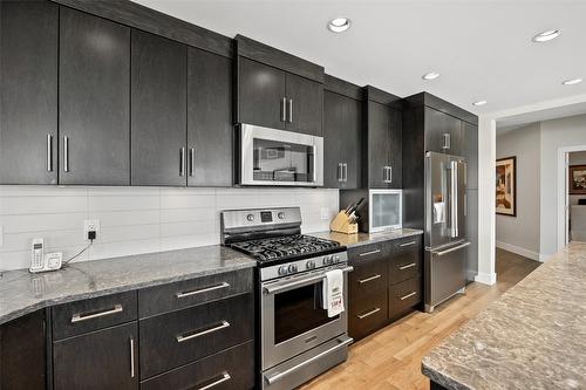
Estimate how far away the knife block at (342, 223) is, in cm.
292.2
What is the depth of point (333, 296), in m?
2.086
